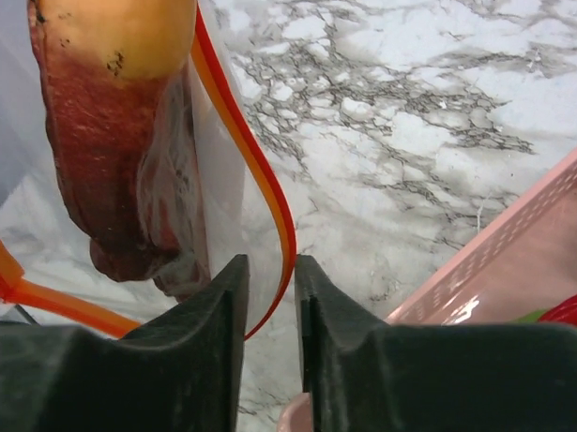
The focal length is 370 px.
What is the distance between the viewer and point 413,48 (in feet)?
1.275

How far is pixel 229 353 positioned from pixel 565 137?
34.1cm

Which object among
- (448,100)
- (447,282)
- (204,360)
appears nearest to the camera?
(204,360)

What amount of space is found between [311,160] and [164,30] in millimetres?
298

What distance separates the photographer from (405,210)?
1.065 feet

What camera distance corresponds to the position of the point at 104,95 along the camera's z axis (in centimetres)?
8.3

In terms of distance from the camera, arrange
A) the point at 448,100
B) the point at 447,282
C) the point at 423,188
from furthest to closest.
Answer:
the point at 448,100, the point at 423,188, the point at 447,282

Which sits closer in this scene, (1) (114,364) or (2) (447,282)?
(1) (114,364)

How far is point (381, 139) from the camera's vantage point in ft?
1.177

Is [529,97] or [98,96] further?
[529,97]

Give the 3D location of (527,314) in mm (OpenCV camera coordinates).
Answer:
(173, 71, 264)

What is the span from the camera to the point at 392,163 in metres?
0.345

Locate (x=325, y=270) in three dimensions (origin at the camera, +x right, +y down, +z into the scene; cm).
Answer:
(3.2, 4.8, 32.6)

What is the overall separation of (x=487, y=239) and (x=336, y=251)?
5.30 inches

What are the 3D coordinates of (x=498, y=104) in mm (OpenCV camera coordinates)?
(193, -103, 336)

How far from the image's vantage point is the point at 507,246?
0.940 feet

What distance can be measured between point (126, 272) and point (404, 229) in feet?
0.823

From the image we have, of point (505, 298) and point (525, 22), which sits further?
point (525, 22)

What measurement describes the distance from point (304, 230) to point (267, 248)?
0.038 m

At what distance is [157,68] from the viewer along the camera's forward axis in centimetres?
8.3

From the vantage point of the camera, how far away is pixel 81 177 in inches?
3.76

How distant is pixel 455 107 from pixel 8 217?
55.1 cm

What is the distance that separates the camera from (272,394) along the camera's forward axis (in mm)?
300
